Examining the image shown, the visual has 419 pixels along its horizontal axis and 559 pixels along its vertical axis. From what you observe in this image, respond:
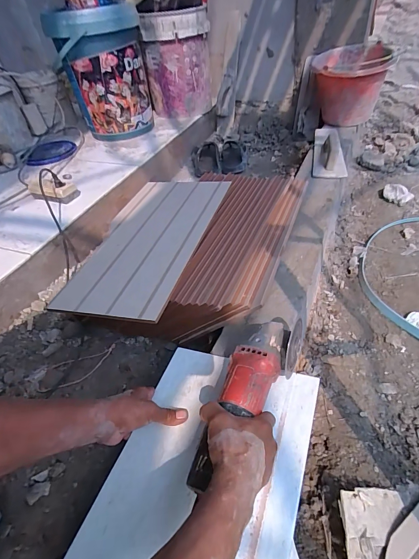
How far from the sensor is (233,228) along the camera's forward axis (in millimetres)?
743

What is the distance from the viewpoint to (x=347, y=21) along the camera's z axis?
1.25m

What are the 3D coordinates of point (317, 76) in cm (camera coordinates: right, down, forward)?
(40.9, -74.5, 124.1)

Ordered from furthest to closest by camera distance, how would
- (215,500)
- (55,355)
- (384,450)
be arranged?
(55,355), (384,450), (215,500)

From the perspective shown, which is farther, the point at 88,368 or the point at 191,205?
the point at 191,205

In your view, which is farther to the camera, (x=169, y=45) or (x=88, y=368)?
(x=169, y=45)

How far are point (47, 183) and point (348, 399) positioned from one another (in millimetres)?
1027

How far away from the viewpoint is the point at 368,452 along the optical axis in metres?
0.46

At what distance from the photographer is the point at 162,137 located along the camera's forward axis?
1377 millimetres

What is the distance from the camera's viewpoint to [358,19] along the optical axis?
1.21 metres

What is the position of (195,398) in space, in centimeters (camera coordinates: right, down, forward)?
(-2.1, 19.0, 47.8)

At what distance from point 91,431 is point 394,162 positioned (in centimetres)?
136.2

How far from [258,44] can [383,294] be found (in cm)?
129.8

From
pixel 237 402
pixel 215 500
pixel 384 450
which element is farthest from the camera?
pixel 384 450

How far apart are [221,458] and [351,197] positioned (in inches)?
41.23

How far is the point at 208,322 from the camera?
2.020 feet

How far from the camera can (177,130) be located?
1.45 metres

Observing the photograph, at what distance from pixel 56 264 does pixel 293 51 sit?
1301 millimetres

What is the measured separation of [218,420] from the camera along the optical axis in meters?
0.33

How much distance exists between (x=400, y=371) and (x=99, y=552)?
58.6cm

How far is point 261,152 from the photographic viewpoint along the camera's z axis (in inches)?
58.45

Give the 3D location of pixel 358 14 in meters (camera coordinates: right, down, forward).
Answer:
(0.538, -0.932, 1.200)

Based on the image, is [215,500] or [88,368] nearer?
[215,500]
